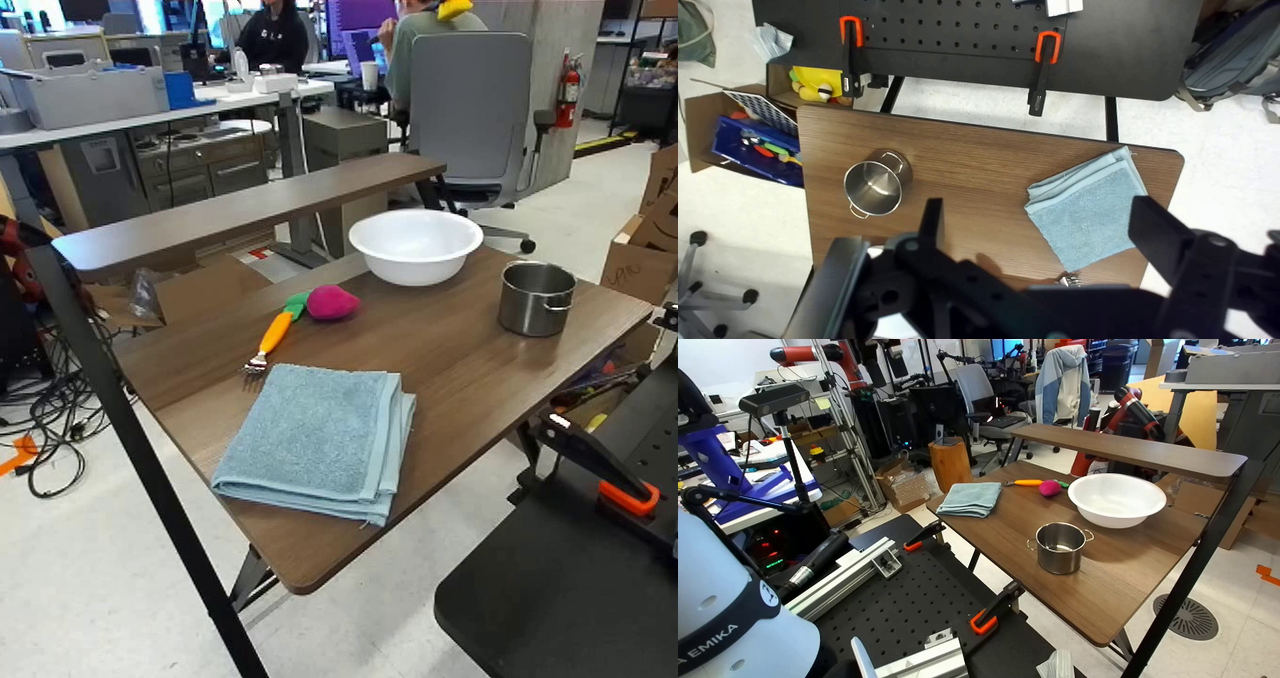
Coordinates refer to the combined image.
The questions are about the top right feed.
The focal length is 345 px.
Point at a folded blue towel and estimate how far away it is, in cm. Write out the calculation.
Pixel: (1087, 212)
Edge pixels: (1041, 233), (1145, 189)
Size in the image = sqrt((1145 - 1041)^2 + (233 - 189)^2) = 113 px
Actual size: about 17.4 cm
Depth = focal length * actual size / size in the image = 345 * 17.4 / 113 = 53.1 cm
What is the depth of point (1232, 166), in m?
1.21
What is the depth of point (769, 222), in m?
1.61
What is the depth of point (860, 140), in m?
0.59
